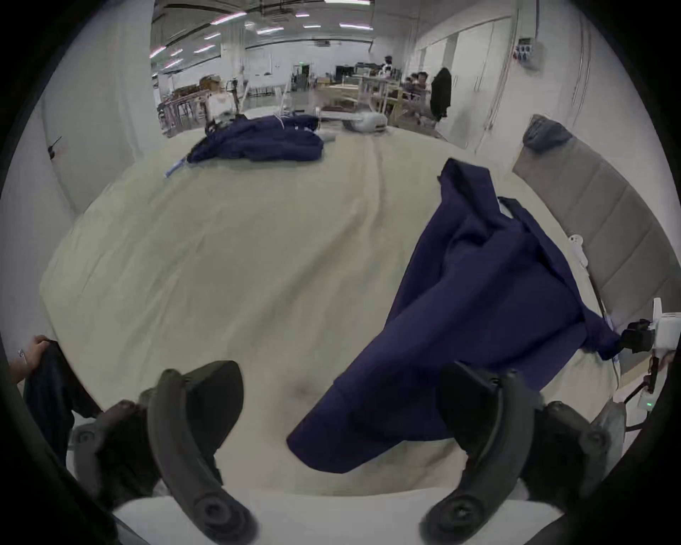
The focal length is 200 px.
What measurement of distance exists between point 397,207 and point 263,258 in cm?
22.9

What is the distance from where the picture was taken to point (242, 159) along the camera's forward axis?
15.87 inches

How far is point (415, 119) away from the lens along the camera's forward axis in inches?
91.77

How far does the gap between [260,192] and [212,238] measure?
123 millimetres

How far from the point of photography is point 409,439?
135 mm

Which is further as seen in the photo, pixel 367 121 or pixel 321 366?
pixel 367 121

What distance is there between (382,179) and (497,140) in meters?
2.32

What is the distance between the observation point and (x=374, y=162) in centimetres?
42.6

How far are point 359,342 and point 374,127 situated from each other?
28.88 inches

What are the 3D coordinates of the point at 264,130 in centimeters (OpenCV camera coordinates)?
(-19.8, -37.1, 41.4)

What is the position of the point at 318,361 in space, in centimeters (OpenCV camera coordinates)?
(-2.0, 8.0, 17.3)

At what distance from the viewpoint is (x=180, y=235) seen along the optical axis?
24.8 centimetres

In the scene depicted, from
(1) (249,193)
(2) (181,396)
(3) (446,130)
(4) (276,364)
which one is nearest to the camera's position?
(2) (181,396)

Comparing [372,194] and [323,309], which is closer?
[323,309]

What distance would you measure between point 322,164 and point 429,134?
10.573 feet

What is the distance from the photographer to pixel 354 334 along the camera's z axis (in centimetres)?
19.2

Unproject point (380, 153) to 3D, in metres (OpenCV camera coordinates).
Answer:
(0.104, -0.318, 0.471)

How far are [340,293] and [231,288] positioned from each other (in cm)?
12.3

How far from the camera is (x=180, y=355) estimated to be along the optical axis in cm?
15.4

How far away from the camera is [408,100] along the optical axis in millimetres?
2026

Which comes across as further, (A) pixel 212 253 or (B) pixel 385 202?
(B) pixel 385 202

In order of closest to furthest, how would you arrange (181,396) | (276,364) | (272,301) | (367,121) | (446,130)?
(181,396) < (276,364) < (272,301) < (367,121) < (446,130)

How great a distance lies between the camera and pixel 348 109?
0.58 metres
